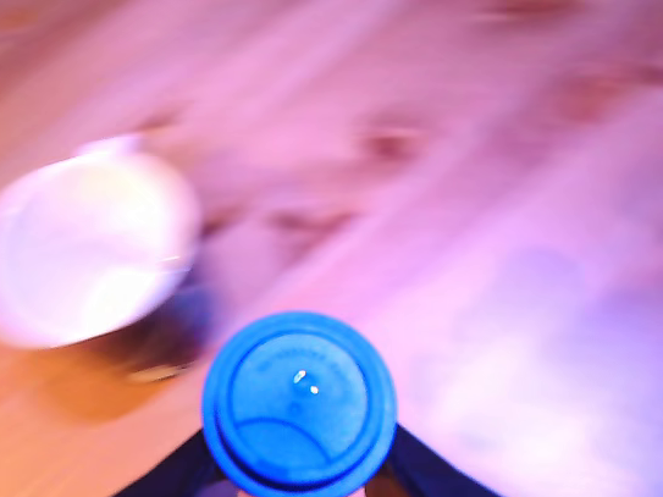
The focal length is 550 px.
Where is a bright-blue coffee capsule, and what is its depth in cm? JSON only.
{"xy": [300, 402], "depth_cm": 9.7}
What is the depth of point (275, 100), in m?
0.32
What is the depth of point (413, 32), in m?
0.33
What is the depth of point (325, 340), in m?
0.10
